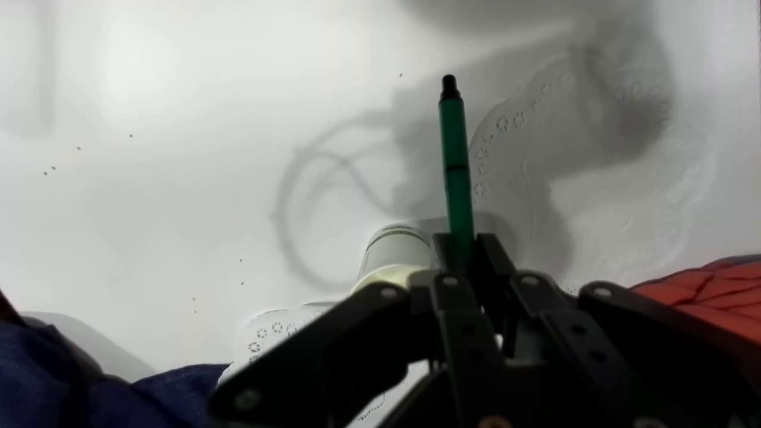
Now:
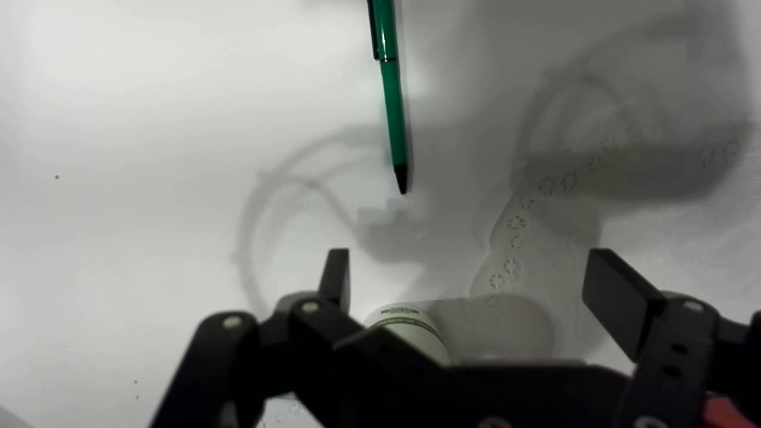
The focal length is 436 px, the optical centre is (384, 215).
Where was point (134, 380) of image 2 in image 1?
[193, 297]
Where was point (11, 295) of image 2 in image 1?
[96, 232]
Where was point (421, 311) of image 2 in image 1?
[412, 227]
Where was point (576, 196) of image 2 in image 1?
[524, 131]
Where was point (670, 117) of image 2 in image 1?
[590, 66]
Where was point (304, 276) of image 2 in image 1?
[321, 205]
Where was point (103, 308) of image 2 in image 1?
[167, 239]
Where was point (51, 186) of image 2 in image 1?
[126, 143]
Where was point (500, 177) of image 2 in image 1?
[467, 119]
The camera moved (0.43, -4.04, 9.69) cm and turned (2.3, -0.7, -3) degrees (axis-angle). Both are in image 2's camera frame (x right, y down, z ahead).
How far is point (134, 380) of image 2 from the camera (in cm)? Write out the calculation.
Same point in image 1: (193, 297)
Lens distortion: small
With the camera's turn undone = (193, 297) rotated by (-2.3, 0.7, 3) degrees = (193, 305)
Shift in y = 305 - 380 = -75 px
Pixels from centre = 305 - 215 = 90 px
Depth = (focal length * move down - pixels from centre * move ahead) / shift = (436 * (-4.04) - 90 * 9.69) / (-75) = (-1761.44 - 872.1) / (-75) = -2633.54 / (-75) = 35.1 cm
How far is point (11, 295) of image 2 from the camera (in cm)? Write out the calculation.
Same point in image 1: (96, 232)
Lens distortion: small
With the camera's turn undone = (96, 232) rotated by (-2.3, 0.7, 3) degrees = (102, 234)
Shift in x = 102 - 11 = 91 px
Pixels from centre = 102 - 384 = -282 px
Depth = (focal length * move right - pixels from centre * move ahead) / shift = (436 * 0.43 - (-282) * 9.69) / 91 = (187.48 - (-2732.58)) / 91 = 2920.06 / 91 = 32.1 cm
